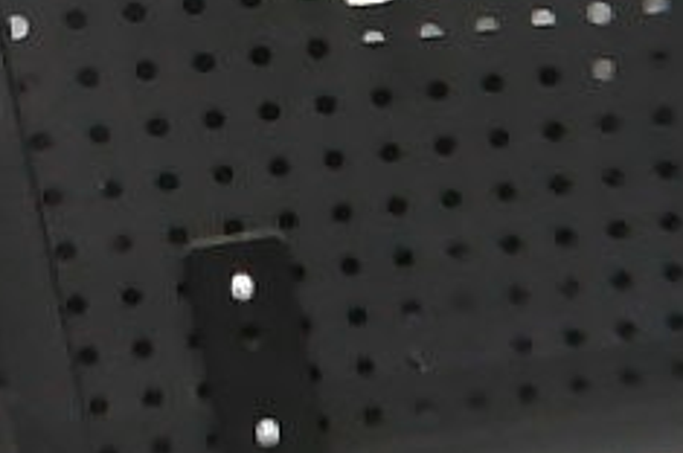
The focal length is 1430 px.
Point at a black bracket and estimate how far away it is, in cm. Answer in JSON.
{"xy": [242, 280], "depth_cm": 41.1}
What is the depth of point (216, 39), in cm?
39.2
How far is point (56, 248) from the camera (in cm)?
40.6
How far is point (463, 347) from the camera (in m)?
0.43
